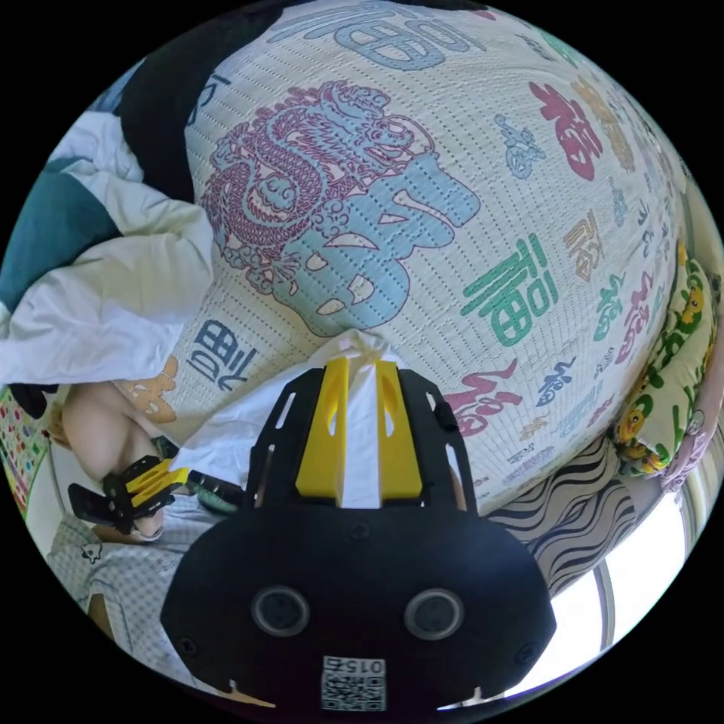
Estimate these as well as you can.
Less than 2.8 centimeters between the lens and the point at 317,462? Nope.
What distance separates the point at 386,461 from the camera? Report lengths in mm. 67 millimeters.
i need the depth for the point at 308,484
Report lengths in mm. 59 millimeters.
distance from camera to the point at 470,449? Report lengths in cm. 29.9 centimeters.
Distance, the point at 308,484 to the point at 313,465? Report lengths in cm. 0.7 centimeters.
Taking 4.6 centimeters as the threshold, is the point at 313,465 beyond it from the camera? Yep.
